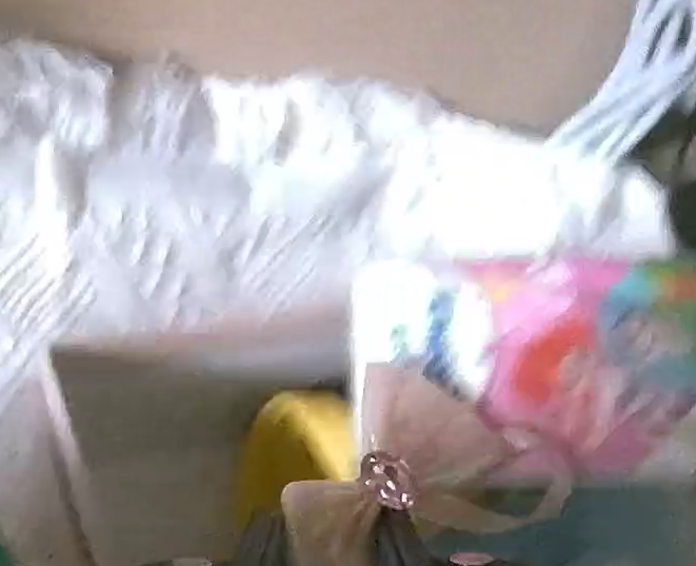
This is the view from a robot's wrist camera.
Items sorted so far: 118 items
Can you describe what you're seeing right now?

I see a blurry close-up of crinkled white material above a brightly coloured pink item, with something yellow and a sheer ribbon bow below.

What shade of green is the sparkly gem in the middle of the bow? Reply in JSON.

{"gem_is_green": false, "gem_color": "pink"}

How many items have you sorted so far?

I have sorted 118 items so far.

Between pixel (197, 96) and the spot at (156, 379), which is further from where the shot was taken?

pixel (197, 96)

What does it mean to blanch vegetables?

Boil briefly, then chill in ice water.

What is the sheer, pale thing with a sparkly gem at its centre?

It is a bow, seemingly made of sheer ribbon.

